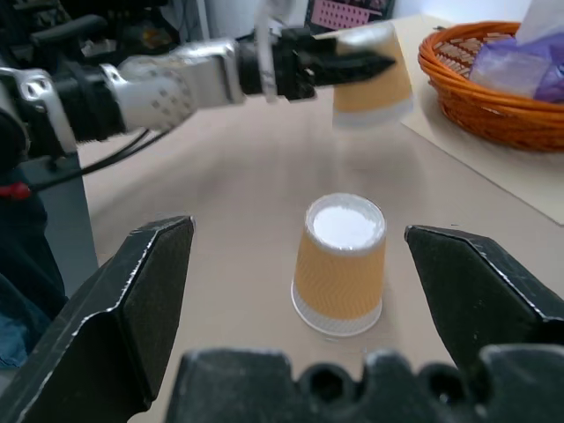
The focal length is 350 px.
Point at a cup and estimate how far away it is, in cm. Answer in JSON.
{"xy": [337, 285], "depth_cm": 22.5}
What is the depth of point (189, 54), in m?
0.306
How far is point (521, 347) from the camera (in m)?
0.055
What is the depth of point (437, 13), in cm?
75.2
